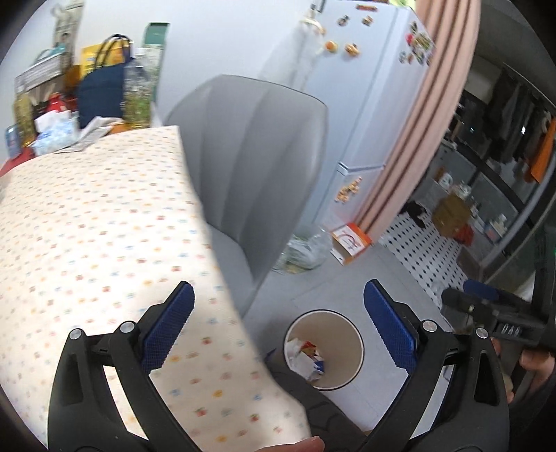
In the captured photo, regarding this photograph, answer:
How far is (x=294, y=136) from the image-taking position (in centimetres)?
45.5

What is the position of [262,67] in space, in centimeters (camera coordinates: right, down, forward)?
(-7.9, -80.1, 89.0)

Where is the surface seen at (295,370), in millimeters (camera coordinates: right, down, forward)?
(61, 505, 603)

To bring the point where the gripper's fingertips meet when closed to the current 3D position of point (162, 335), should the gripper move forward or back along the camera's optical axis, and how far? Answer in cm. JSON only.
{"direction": "back", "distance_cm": 5.9}

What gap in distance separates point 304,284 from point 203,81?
1.155 m

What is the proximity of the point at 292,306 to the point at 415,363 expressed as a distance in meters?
1.019

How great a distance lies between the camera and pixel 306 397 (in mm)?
282

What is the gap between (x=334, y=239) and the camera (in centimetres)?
129.4

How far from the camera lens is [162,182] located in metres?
0.318

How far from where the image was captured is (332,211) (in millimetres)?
1138

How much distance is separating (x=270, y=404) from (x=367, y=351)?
3.315 feet

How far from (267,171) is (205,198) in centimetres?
24.2

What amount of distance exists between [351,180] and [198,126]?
0.777m

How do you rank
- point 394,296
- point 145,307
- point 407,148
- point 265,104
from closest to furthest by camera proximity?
point 145,307, point 265,104, point 407,148, point 394,296

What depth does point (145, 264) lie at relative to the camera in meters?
0.209

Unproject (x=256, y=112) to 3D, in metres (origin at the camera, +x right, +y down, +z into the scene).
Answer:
(-0.056, -0.292, 0.513)

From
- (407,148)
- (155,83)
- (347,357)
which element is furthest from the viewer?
(407,148)

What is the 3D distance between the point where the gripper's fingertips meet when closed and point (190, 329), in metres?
0.117

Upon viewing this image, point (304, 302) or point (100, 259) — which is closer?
point (100, 259)

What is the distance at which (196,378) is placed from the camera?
14.3 cm

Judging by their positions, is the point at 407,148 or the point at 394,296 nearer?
the point at 407,148

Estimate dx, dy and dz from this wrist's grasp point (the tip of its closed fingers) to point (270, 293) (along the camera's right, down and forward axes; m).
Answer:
(-0.033, 0.321, 0.898)

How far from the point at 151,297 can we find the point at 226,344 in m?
0.091

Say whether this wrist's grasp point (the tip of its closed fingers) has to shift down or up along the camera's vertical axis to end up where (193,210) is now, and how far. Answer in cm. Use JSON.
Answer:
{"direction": "up", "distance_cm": 5.3}

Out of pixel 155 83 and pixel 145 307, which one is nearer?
pixel 145 307

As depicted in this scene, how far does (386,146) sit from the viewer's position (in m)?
1.015

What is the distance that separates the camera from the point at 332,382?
0.485 metres
